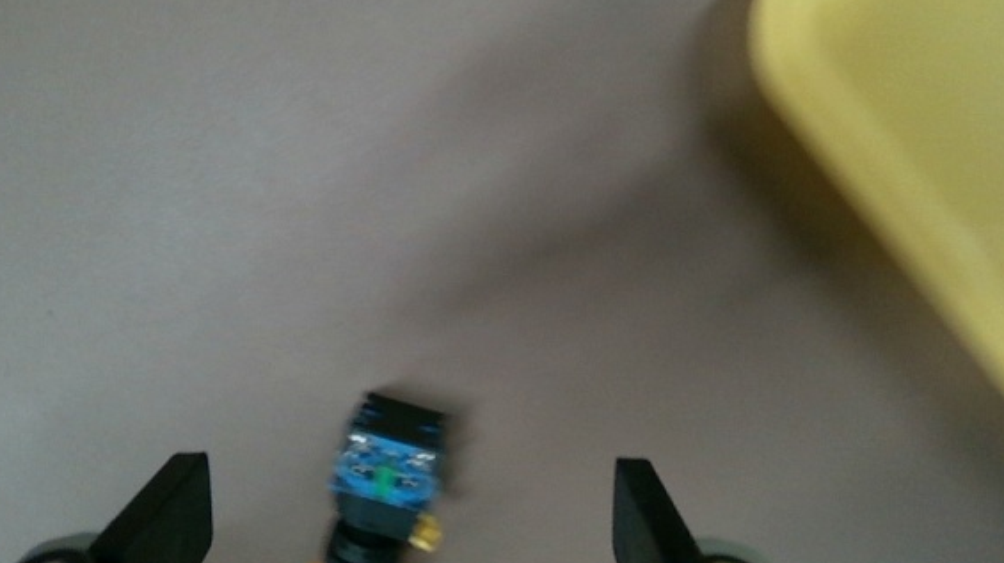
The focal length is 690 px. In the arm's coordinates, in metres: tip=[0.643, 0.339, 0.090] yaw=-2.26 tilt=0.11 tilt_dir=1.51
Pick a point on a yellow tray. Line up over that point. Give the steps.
Yellow tray: pixel (889, 23)
Going straight down, the gripper lands at: (456, 334)
Offset right in the image ~ 0.146 m
Offset up in the image ~ 0.110 m
Image right, in the arm's axes = (cos(yaw), sin(yaw)) = (cos(-2.26), sin(-2.26)) = (-0.636, -0.772)
Image up, in the arm's axes = (-sin(yaw), cos(yaw)) = (0.772, -0.636)
Move = offset right * image right + offset up * image up = 0.146 * (-0.636, -0.772) + 0.110 * (0.772, -0.636) = (-0.008, -0.183) m
New position = tip + move = (0.643, 0.339) + (-0.008, -0.183) = (0.635, 0.156) m
Distance to move = sqrt((-0.008)**2 + (-0.183)**2) = 0.183 m
Lined up already (within 0.02 m)? 0.183 >= 0.02, so no
